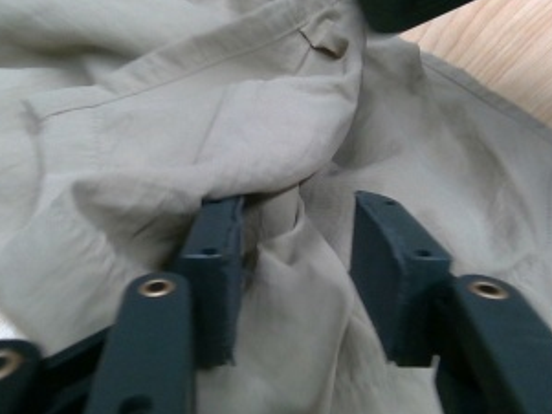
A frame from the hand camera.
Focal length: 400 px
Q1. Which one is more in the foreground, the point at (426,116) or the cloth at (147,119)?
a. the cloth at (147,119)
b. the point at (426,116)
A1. a

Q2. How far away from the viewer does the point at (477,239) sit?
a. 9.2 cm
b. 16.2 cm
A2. b

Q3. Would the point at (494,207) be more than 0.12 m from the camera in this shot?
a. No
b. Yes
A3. b

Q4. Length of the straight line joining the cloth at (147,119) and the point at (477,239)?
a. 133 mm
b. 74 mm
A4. a

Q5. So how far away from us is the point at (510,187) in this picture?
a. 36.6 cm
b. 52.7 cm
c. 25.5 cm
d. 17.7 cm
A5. d

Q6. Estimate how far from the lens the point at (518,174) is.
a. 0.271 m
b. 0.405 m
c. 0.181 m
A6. c

